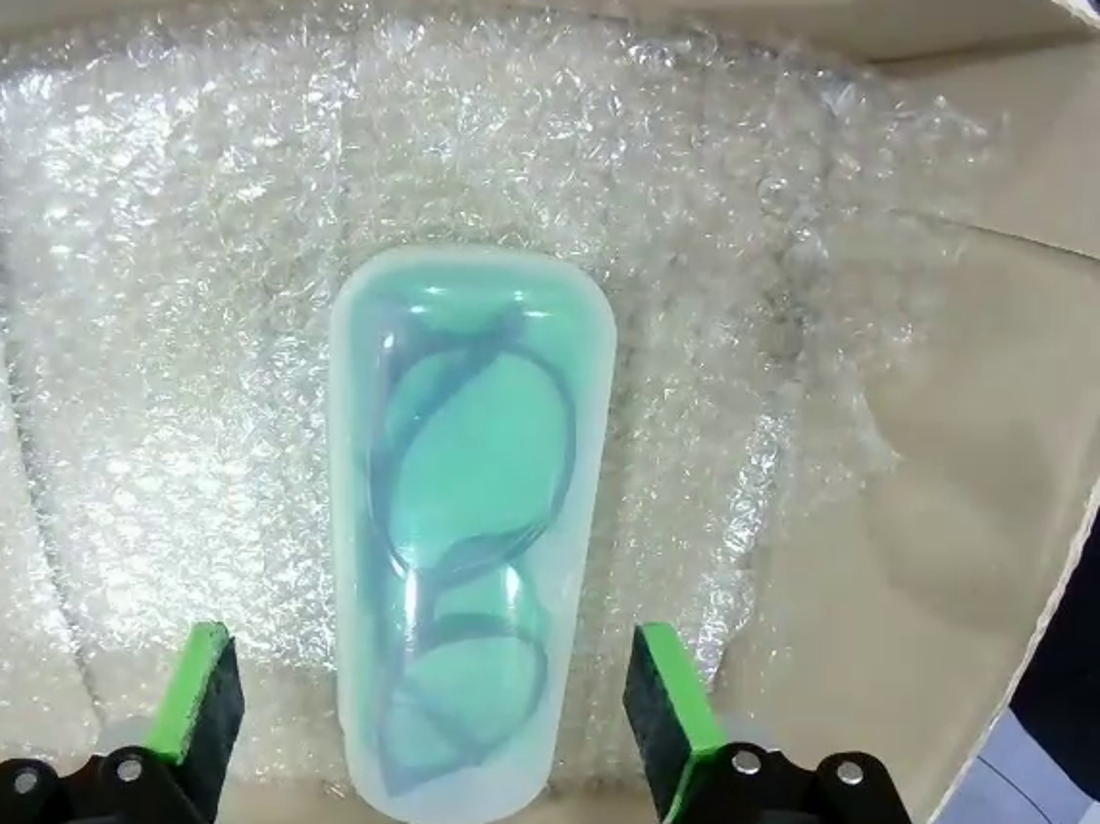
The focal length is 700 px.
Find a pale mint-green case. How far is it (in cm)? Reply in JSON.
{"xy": [472, 353], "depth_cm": 14.4}
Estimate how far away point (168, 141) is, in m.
0.138
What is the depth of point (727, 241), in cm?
15.1
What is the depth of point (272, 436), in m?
0.171
